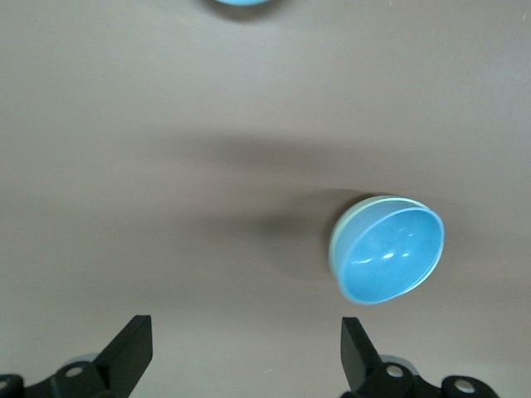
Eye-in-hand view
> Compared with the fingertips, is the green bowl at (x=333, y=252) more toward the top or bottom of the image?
Top.
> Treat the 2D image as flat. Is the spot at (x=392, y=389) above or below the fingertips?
Below.
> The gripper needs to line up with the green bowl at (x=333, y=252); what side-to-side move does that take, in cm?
8.6 cm to the right.
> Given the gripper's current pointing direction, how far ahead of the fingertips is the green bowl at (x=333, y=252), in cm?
Approx. 20.8 cm.
